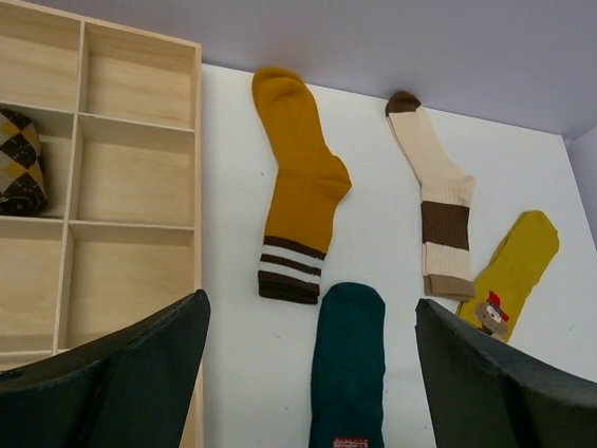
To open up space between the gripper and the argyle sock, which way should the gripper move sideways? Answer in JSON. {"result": "right"}
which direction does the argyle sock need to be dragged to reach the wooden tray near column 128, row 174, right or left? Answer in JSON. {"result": "right"}
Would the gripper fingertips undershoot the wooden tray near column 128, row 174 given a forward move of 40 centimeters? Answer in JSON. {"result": false}
